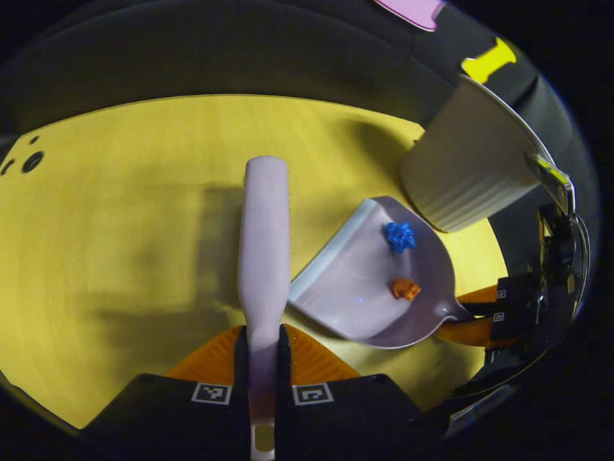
What depth would a depth sensor at the camera report for the yellow worktop at [112, 252]?
approximately 15.5 centimetres
For this image, determine the depth of pixel [366, 147].
approximately 35.4 centimetres
depth from camera for pixel [233, 246]
approximately 20.7 centimetres
camera to the dustpan at [348, 286] distance pls
approximately 23.0 centimetres
